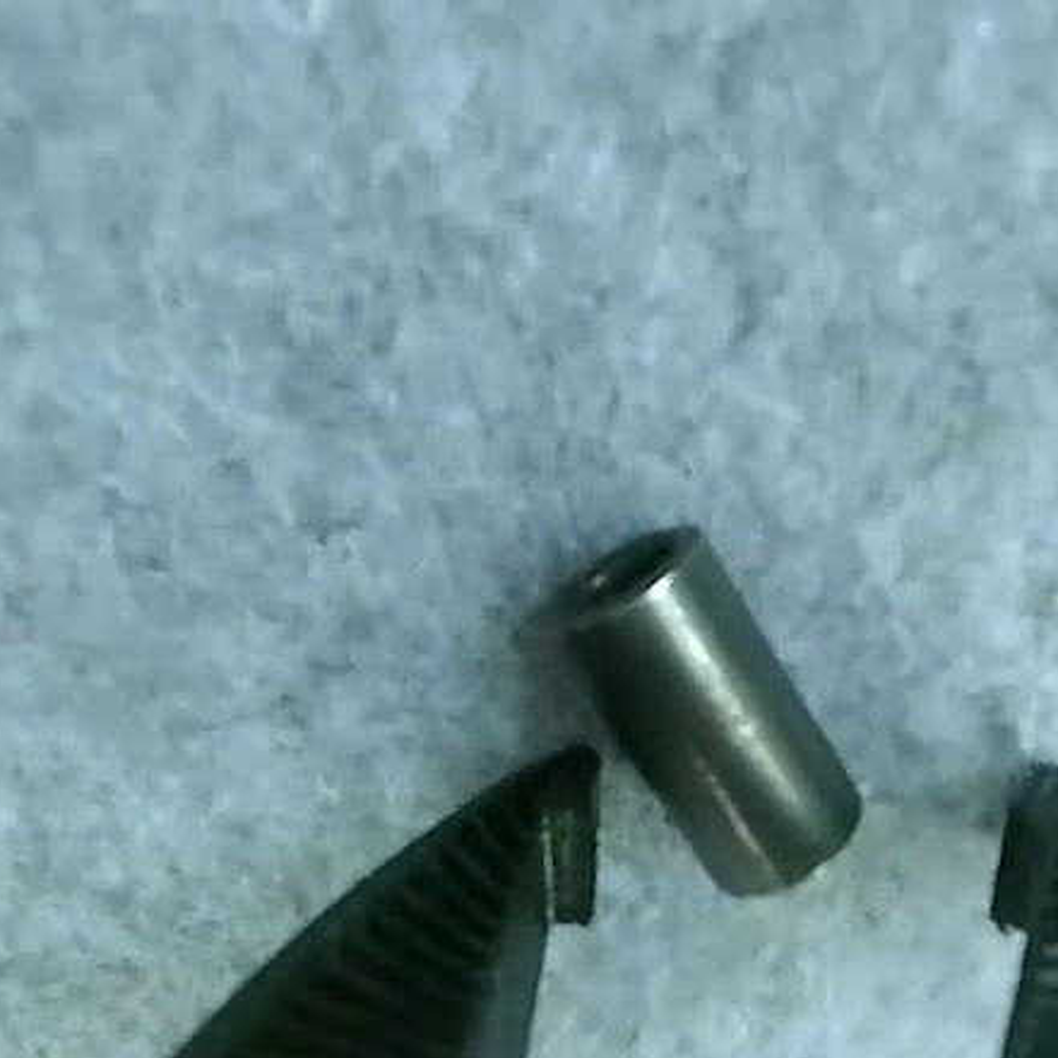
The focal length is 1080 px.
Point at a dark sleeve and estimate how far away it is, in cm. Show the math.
Position in the image: (715, 708)
Edge pixels: (608, 552), (805, 877)
Apparent span = sqrt((805 - 608)^2 + (877 - 552)^2) = 380 px
True span: about 3.7 cm
Depth = focal length * true span / apparent span = 1080 * 3.7 / 380 = 10.5 cm
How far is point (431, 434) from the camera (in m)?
0.106
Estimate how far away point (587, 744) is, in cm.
11.8
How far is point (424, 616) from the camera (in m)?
0.112
